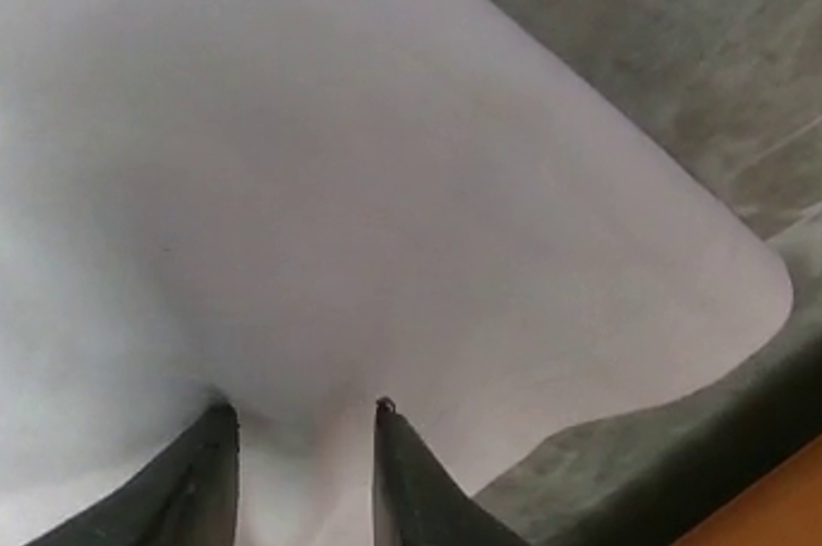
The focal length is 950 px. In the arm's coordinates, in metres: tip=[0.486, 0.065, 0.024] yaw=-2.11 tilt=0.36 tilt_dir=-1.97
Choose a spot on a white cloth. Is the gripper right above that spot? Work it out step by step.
White cloth: pixel (15, 113)
Spot straight below the gripper: (294, 413)
Gap right in the image ≈ -0.028 m
Gap up in the image ≈ 0.060 m
Image right, in the arm's axes = (cos(yaw), sin(yaw)) = (cos(-2.11), sin(-2.11)) = (-0.513, -0.858)
Image up, in the arm's axes = (-sin(yaw), cos(yaw)) = (0.858, -0.513)
Move = gap right · image right + gap up · image up = -0.028 · (-0.513, -0.858) + 0.060 · (0.858, -0.513) = (0.066, -0.007) m
Target = tip + move = (0.486, 0.065) + (0.066, -0.007) = (0.552, 0.058) m
Distance to move = √(0.066² + (-0.007)²) = 0.066 m
Lined up (within 0.02 m)? 0.066 ≥ 0.02, so no
